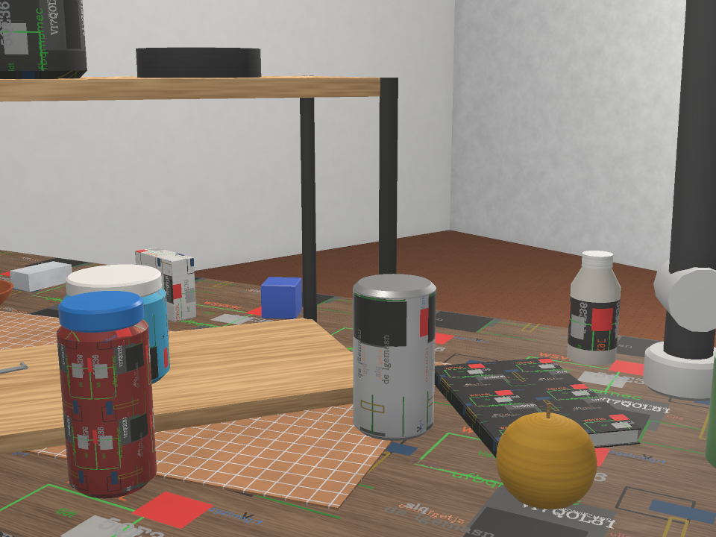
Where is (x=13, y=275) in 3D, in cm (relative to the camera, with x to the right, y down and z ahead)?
(-46.3, 1.0, 116.6)

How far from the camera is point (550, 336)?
3.142 ft

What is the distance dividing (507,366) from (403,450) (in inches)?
7.28

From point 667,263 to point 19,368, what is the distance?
0.608m

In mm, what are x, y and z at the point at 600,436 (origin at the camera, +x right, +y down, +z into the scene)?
(188, 131, 673)

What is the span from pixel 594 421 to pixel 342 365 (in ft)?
0.786

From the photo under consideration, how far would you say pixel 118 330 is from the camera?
22.53 inches

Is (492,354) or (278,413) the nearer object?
(278,413)

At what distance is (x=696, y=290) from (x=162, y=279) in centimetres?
58.6

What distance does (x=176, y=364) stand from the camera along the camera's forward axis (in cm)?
81.9

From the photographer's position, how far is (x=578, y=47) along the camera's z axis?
4.098 metres

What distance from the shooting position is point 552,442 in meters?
0.558

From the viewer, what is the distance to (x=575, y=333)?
2.854ft

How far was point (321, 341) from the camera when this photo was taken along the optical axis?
88.5cm

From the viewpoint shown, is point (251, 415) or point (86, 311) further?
point (251, 415)

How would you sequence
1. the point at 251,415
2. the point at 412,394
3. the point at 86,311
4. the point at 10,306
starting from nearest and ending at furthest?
the point at 86,311 → the point at 412,394 → the point at 251,415 → the point at 10,306

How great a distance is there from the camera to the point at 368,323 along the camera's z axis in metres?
0.668
